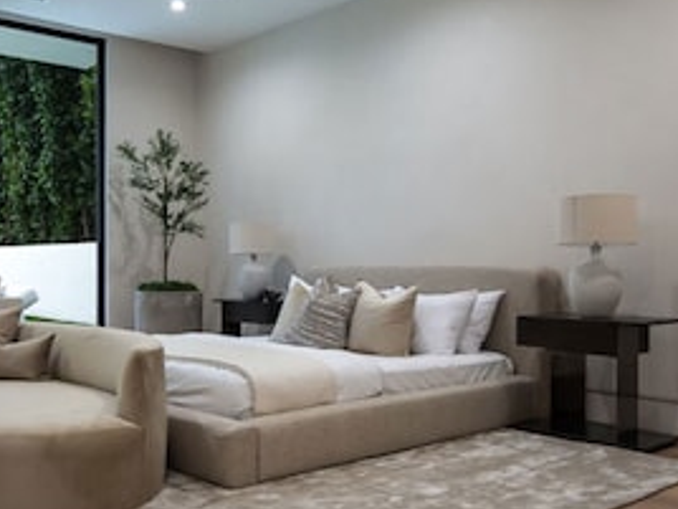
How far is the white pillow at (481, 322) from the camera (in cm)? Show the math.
Endpoints: (492, 290), (467, 354)
Actual size ≈ 42.2 cm
Apparent size = sqrt((492 - 467)^2 + (354 - 290)^2) = 69 px
Focal length ≈ 770 px
Distance = focal length * actual size / apparent size = 770 * 42.2 / 69 = 470.9 cm
